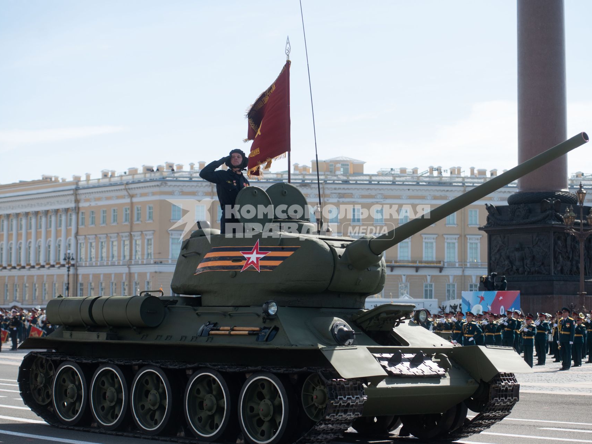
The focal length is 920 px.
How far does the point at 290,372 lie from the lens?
9.94m

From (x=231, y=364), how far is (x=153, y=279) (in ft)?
219

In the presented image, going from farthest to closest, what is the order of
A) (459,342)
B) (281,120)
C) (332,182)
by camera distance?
1. (332,182)
2. (459,342)
3. (281,120)

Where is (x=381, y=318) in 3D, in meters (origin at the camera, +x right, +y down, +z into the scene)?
(1.05, 1.19, 11.31)

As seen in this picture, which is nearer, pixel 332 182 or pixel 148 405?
pixel 148 405

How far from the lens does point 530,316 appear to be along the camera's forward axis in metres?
24.0

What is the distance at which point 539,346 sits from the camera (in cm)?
2507

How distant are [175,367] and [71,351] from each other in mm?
2828

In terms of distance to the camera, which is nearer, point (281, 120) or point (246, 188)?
point (246, 188)

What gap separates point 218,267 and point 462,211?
67616 mm

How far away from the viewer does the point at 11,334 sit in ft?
121

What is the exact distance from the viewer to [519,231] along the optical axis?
28.6 metres

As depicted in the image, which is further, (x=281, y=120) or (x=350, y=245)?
(x=281, y=120)

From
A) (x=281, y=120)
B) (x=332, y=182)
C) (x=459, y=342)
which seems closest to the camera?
(x=281, y=120)

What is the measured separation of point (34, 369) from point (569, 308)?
18.1m

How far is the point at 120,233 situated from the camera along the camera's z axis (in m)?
79.0

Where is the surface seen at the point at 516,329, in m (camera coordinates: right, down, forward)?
(5.94, 2.89, 24.67)

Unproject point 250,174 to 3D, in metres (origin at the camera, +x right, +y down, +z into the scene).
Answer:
(-0.75, -0.78, 15.09)

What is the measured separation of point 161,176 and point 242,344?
220 ft

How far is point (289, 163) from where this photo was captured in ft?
45.6

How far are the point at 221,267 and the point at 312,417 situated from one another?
268cm

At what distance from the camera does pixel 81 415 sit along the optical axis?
40.5 ft

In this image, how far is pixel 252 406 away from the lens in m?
10.5
